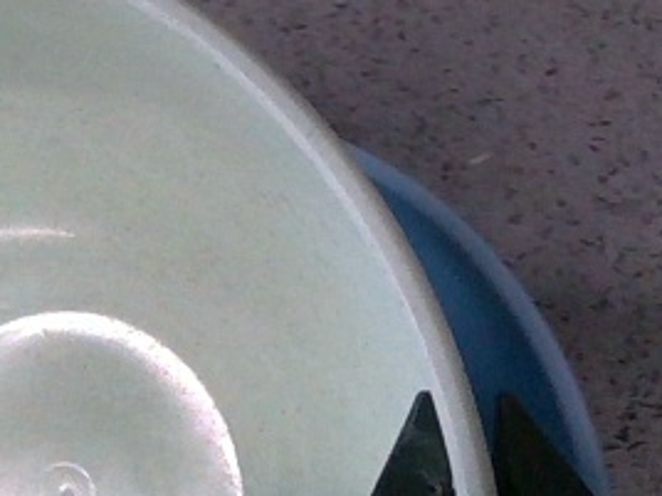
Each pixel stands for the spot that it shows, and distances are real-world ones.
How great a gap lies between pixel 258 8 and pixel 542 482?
14.1cm

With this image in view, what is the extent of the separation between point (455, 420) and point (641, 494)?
0.100 meters

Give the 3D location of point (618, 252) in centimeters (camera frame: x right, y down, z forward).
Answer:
(5.2, 0.1, 17.8)

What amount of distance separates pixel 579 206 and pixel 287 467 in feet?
0.266

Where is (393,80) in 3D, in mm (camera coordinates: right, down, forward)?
(12, -33, 193)

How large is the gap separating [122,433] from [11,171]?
0.040m

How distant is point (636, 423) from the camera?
0.558 feet

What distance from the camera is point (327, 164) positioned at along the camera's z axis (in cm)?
8.1

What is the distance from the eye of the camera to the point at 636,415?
0.170 meters

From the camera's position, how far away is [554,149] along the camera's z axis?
0.607 ft

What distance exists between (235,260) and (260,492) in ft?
0.108

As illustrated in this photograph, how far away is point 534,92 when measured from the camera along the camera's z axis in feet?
0.619

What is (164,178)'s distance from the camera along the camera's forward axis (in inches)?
4.76

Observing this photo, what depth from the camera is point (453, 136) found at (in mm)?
188

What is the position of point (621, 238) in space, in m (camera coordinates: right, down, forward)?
(0.053, -0.002, 0.179)

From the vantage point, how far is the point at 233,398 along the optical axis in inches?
5.35

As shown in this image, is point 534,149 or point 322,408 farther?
point 534,149

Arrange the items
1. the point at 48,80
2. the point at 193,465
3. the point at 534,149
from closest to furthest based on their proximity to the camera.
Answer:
the point at 48,80
the point at 193,465
the point at 534,149

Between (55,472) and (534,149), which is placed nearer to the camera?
(55,472)

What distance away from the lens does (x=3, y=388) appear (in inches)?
5.59

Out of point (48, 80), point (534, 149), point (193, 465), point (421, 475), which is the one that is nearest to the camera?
point (421, 475)

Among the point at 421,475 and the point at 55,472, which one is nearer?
the point at 421,475
